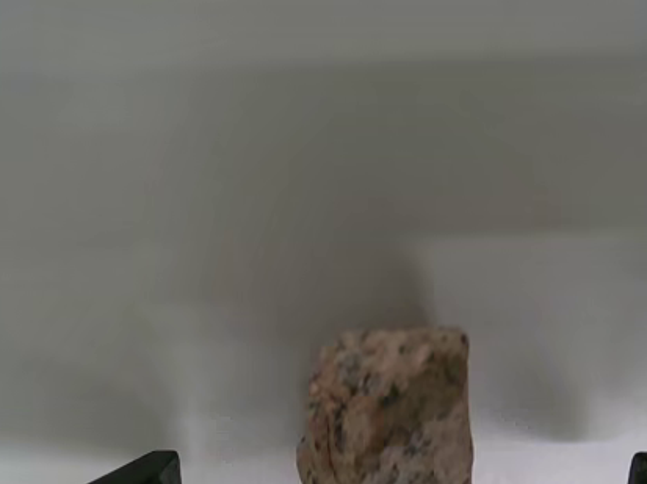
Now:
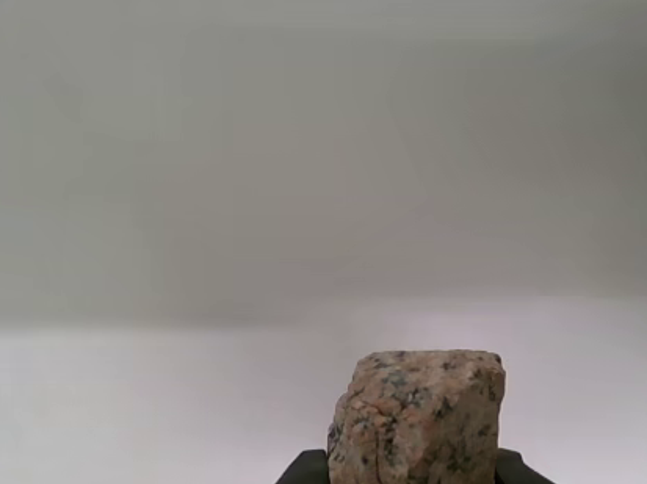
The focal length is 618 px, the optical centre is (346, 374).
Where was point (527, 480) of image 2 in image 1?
on the gripper
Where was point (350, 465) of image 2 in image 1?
moved
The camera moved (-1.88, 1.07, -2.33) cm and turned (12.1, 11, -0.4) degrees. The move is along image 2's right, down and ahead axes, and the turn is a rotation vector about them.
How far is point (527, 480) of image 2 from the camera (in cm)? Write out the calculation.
In image 1: it moves with the camera, so can't triangulate
Depth ≈ 9.0 cm
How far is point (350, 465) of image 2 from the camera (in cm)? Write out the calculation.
In image 1: it moved, so can't triangulate
Depth ≈ 8.6 cm
